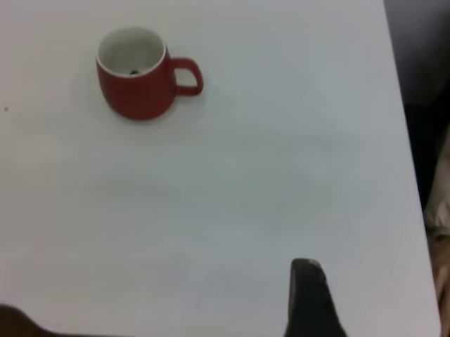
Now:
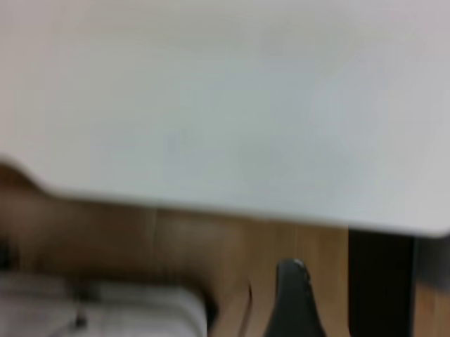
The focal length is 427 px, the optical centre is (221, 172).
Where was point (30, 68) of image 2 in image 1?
[39, 220]
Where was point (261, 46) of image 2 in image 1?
[237, 192]
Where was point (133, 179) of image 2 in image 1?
[126, 316]
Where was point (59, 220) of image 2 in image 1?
out of view
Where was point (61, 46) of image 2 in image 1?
[68, 201]
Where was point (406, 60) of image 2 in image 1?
[360, 198]
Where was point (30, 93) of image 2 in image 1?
[37, 242]
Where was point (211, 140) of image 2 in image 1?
[198, 274]
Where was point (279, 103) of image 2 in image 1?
[257, 238]
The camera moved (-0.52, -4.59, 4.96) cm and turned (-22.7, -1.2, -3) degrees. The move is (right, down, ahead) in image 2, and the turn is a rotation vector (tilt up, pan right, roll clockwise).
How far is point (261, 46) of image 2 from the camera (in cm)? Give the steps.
In image 1: (237, 192)
Lens distortion: small
Corrected for the turn = (237, 192) rotated by (22.7, 1.2, 3) degrees = (251, 18)
Shift in y = 18 - 46 = -28 px
Pixels from centre = 18 - 172 = -154 px
Depth = (focal length · move down - pixels from centre · move ahead) / shift = (427 · (-4.59) - (-154) · 4.96) / (-28) = (-1959.93 - (-763.84)) / (-28) = -1196.09 / (-28) = 42.7 cm
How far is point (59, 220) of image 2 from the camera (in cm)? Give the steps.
In image 1: out of view, so can't triangulate
Depth ≈ 44.1 cm
